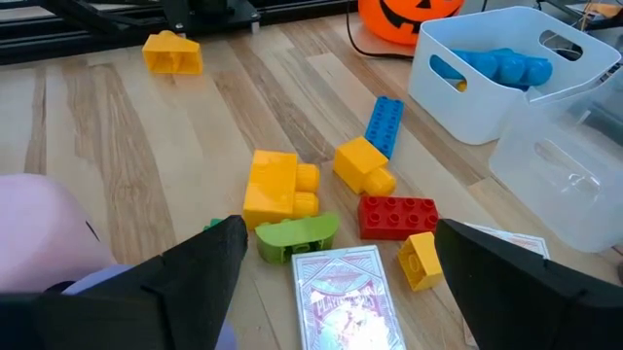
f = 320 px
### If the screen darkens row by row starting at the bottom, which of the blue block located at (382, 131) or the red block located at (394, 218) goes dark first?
the red block

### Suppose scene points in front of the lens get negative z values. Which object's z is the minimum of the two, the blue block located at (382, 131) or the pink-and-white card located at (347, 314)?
the blue block

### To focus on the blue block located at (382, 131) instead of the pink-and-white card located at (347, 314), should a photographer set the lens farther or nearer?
farther

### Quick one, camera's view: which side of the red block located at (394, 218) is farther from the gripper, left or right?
right

